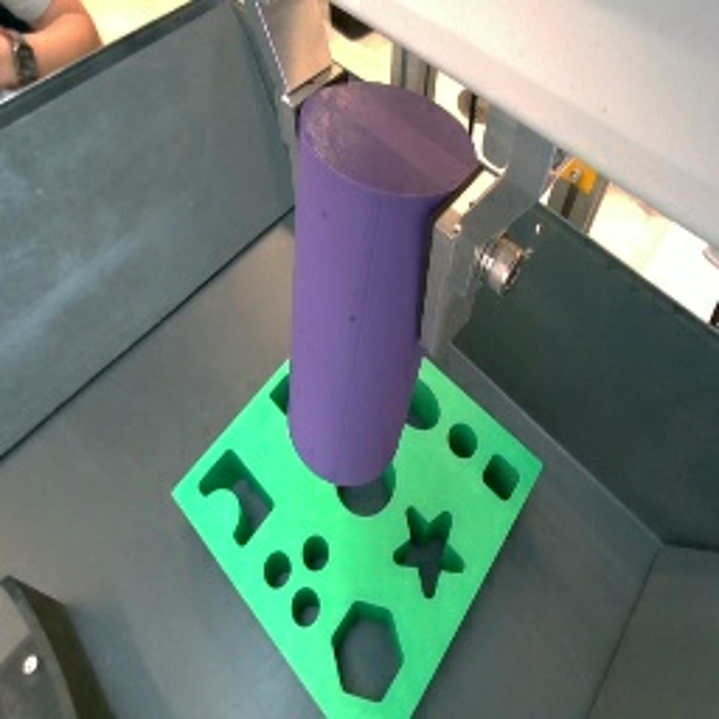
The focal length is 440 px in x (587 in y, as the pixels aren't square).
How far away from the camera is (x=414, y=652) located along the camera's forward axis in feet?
1.042

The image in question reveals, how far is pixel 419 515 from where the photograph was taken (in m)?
0.365

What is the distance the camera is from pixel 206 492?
0.388 metres

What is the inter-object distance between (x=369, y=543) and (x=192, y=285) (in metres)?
0.325

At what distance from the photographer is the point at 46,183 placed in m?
0.451

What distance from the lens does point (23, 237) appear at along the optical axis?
44.3 centimetres

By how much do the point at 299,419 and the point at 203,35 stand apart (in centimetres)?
50.3

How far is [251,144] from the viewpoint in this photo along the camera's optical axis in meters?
0.561

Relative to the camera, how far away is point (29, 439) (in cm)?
45.0

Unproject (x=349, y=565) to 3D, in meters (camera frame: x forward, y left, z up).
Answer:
(0.346, 0.001, -0.123)

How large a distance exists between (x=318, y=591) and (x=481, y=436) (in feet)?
0.567

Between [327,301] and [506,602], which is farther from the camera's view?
[506,602]

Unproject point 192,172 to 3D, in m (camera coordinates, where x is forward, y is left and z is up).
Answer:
(0.525, 0.192, 0.169)

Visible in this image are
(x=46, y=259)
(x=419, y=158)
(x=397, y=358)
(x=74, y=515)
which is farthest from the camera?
(x=46, y=259)

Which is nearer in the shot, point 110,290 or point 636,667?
point 636,667

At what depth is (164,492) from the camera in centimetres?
42.4

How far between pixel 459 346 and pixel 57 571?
1.401 feet
